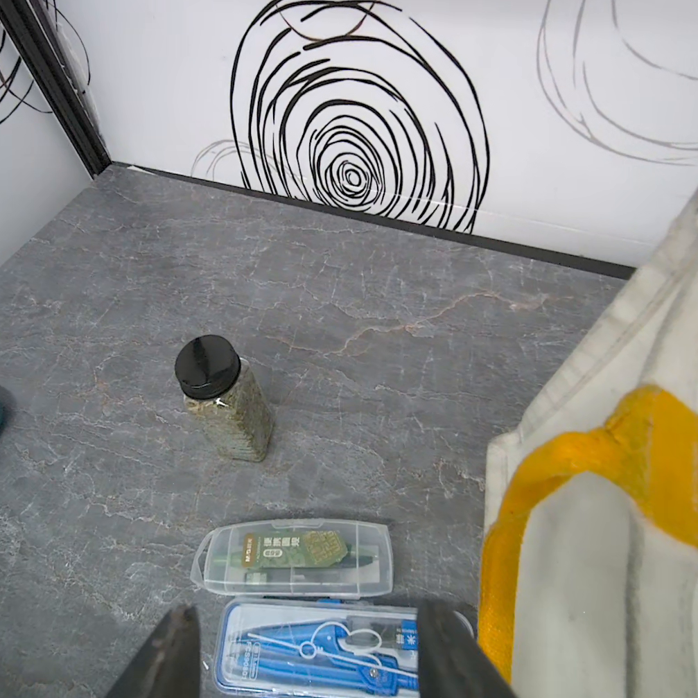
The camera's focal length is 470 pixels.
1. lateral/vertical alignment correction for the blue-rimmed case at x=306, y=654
Left by 0.003 m; down by 0.191 m
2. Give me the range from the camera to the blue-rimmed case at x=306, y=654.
Roughly 0.285 m
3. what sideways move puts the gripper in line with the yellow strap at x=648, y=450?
Right by 0.094 m
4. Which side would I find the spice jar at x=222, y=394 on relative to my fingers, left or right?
Left
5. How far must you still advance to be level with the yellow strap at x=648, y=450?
Roughly 0.043 m
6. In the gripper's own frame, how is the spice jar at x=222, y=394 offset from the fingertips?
Left by 0.059 m; down by 0.069 m; forward by 0.203 m
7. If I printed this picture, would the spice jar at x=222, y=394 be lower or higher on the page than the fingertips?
Higher
